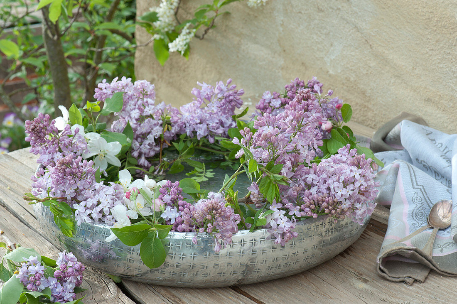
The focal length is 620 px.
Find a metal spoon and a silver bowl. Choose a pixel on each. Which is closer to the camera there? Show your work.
Metal spoon: pixel (428, 225), depth ≈ 80.5 cm
Silver bowl: pixel (202, 255), depth ≈ 68.7 cm
Depths: 68.7 < 80.5
Closer: silver bowl
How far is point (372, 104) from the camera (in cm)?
114.0
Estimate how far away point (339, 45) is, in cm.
116.0
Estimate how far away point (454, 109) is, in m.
1.016
